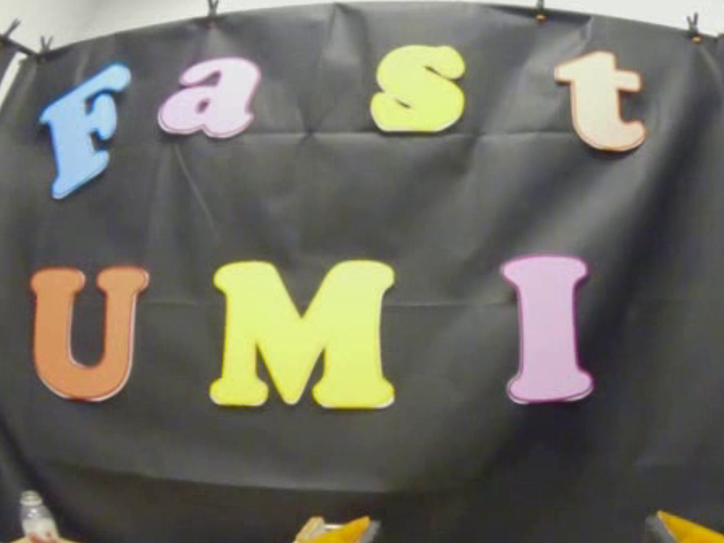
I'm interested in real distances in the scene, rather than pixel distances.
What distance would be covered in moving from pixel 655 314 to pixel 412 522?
0.656m

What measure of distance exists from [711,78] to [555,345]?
0.819m

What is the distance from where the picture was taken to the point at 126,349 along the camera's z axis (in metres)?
0.971

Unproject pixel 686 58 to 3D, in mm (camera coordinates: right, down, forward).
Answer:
(721, -613, 977)

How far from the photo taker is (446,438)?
2.879 ft

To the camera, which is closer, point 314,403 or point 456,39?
point 314,403

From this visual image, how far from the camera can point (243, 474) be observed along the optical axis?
2.959 ft

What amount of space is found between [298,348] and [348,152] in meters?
0.437

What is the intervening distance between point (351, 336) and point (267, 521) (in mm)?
435

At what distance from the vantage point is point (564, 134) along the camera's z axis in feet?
3.210

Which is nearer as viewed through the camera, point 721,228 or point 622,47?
point 721,228

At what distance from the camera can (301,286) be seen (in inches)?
38.65

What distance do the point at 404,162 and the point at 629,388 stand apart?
66.7 centimetres

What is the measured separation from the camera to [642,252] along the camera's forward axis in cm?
90.3

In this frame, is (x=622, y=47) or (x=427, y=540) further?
(x=622, y=47)

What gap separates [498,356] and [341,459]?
0.360 metres

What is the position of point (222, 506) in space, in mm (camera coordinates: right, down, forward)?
(-298, 490, 889)

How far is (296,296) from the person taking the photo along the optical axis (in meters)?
0.979

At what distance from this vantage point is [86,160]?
1072 mm

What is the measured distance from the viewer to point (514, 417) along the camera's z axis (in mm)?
873

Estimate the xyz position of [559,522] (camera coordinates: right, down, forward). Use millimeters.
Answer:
(356, 548, 837)
